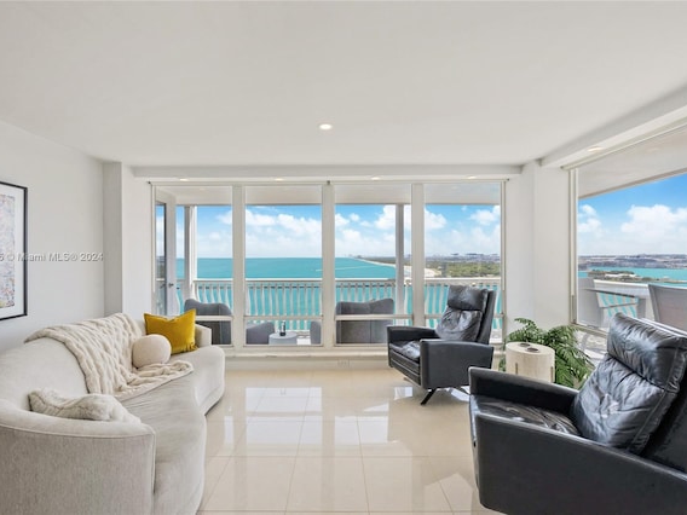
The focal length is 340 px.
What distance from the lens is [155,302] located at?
441 cm

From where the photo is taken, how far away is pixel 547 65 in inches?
75.6

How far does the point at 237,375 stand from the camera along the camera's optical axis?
4.04 m

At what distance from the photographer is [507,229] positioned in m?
4.35

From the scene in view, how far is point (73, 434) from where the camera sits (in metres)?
1.42

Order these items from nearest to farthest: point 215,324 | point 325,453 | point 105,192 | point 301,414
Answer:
point 325,453 → point 301,414 → point 105,192 → point 215,324

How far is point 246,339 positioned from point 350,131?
2949 mm

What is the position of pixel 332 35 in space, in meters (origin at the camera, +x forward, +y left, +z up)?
(1.63, 0.06, 1.06)

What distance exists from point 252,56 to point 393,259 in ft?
10.4

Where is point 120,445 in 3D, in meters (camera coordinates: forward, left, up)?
(1.44, 0.96, -0.81)

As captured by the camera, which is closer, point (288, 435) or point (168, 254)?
point (288, 435)

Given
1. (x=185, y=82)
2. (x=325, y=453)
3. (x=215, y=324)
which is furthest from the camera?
(x=215, y=324)

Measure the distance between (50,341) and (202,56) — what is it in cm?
210

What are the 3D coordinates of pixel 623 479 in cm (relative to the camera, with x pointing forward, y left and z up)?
(146, -117, -93)

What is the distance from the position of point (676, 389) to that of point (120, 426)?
7.92 ft

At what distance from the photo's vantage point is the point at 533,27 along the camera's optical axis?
5.24ft

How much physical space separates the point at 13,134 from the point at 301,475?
3419 millimetres

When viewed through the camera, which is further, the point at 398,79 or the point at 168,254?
the point at 168,254

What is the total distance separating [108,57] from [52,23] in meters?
0.27

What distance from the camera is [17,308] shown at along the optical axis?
2677 mm

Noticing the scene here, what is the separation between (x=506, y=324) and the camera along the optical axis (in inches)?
175

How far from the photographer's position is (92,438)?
143 cm

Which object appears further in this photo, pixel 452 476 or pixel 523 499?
pixel 452 476
